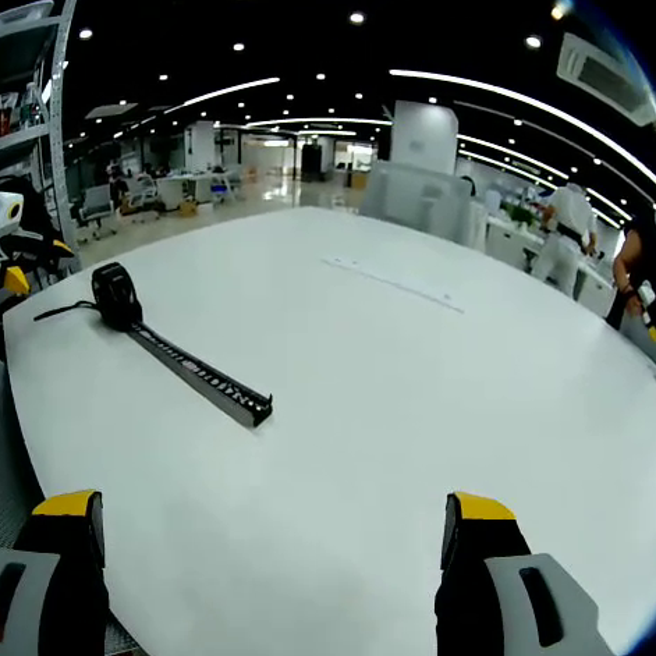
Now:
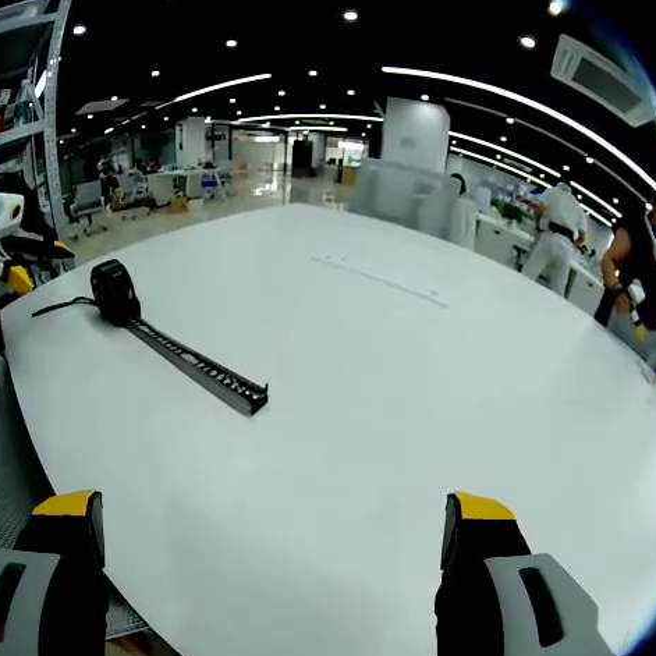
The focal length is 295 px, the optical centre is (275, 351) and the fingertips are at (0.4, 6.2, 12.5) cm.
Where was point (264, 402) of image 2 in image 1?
[268, 413]
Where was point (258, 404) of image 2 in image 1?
[261, 416]
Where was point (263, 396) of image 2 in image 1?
[267, 407]
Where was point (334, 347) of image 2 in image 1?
[343, 354]
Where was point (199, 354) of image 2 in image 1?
[201, 362]
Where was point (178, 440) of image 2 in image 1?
[177, 452]
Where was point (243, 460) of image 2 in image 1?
[244, 474]
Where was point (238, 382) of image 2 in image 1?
[241, 392]
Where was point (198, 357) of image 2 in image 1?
[199, 364]
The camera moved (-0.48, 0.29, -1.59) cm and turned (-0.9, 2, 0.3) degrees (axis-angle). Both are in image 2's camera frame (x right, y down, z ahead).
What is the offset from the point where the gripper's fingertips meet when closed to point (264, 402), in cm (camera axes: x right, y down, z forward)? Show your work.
Match in image 1: (268, 413)
Lens distortion: small
Without the rotation = (268, 413) rotated by (0.9, -2, -0.3) degrees = (258, 408)
Parallax in x = 258 - 264 = -6 px, too small to triangulate
Depth ≈ 27.5 cm
Right of the camera = (x - centre x) × depth / focal length = (264 - 275) × 27.5 / 295 = -1.0 cm
Down from the camera = (y - centre y) × depth / focal length = (402 - 351) × 27.5 / 295 = 4.8 cm
Offset = (right, down, depth) - fingertips = (-1.0, 4.8, 27.5) - (0.4, 6.2, 12.5) = (-1.4, -1.4, 15.0) cm
Between the fingers? no
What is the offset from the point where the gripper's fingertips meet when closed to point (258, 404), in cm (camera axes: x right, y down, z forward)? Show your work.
Match in image 1: (261, 416)
Lens distortion: small
Without the rotation = (261, 416) rotated by (0.9, -2, -0.3) degrees = (251, 411)
Parallax in x = 251 - 258 = -7 px, too small to triangulate
Depth ≈ 26.9 cm
Right of the camera = (x - centre x) × depth / focal length = (258 - 275) × 26.9 / 295 = -1.6 cm
Down from the camera = (y - centre y) × depth / focal length = (404 - 351) × 26.9 / 295 = 4.8 cm
Offset = (right, down, depth) - fingertips = (-1.6, 4.8, 26.9) - (0.4, 6.2, 12.5) = (-2.0, -1.4, 14.4) cm
Between the fingers? no
